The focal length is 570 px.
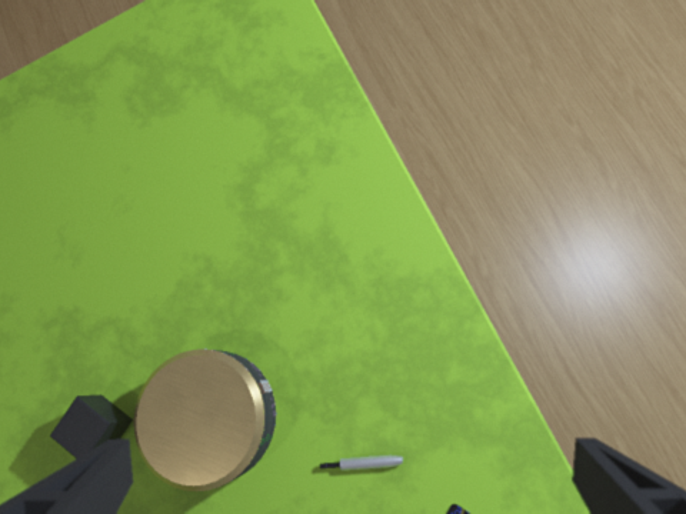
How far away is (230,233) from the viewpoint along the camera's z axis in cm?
40.7

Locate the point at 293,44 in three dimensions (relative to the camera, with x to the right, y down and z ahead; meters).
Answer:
(-0.037, -0.160, 0.429)

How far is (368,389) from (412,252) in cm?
9.5

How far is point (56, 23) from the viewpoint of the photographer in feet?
4.090

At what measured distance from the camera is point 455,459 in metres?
0.352

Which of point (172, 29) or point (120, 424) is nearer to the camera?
point (120, 424)

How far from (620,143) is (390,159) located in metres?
0.761

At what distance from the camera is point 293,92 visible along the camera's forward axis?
1.382 ft

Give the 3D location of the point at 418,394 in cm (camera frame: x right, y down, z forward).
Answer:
(4.8, 8.8, 36.4)

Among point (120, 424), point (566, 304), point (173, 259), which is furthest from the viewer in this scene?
point (566, 304)

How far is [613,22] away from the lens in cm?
104.0

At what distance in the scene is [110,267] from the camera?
417mm

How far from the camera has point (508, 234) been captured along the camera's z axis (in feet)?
3.262

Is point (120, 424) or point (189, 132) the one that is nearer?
point (120, 424)

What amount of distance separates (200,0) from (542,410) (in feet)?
2.600

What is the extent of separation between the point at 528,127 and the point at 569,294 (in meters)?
0.310

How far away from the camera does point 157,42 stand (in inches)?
17.70

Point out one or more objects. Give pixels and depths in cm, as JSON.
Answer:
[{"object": "can", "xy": [205, 419], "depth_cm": 34.8}, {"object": "plug", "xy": [365, 463], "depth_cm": 35.4}, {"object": "block", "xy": [89, 424], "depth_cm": 36.4}]
